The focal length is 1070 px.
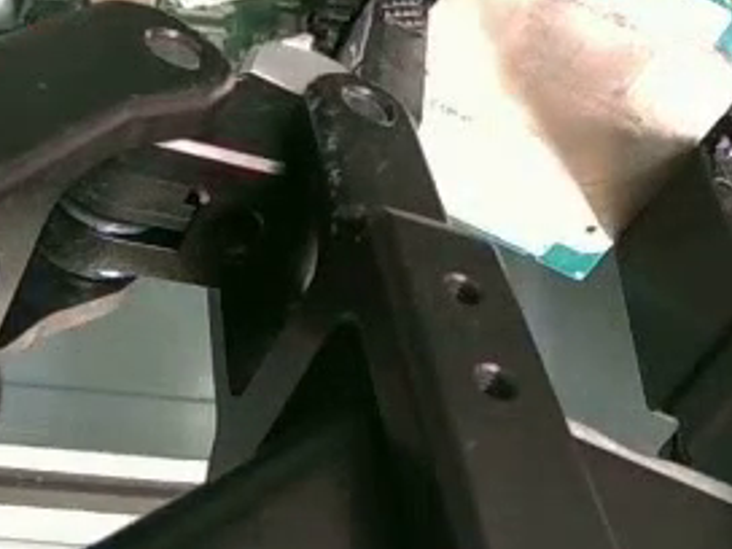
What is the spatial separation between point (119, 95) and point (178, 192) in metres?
0.01

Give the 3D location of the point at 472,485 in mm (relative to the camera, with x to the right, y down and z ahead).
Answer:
(7, 13, 68)

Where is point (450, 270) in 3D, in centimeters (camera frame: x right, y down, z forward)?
(0.7, 0.0, 8.7)

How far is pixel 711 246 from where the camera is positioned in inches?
5.19

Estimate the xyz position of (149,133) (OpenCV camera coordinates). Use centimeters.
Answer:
(-1.9, -1.3, 9.8)

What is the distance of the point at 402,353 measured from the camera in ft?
0.26

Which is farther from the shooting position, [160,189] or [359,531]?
[160,189]

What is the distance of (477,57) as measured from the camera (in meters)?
0.14

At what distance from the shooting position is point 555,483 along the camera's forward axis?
0.07m

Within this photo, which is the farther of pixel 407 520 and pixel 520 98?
pixel 520 98

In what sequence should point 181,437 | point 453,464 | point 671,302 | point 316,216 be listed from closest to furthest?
point 453,464
point 316,216
point 671,302
point 181,437

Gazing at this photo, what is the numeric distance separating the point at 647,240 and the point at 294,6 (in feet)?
0.66

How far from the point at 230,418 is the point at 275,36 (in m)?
0.24

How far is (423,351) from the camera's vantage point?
0.08m

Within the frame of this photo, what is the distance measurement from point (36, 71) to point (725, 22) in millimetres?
86

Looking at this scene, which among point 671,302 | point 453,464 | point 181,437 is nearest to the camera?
point 453,464

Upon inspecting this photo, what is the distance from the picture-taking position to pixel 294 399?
97 millimetres

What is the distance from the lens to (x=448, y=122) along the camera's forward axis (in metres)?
0.15

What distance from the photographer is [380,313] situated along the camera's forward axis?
84 mm

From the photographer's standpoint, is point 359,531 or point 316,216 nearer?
point 359,531

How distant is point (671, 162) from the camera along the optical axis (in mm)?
146

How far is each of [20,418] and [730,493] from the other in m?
0.19

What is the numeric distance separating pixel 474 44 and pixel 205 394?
14.3 cm
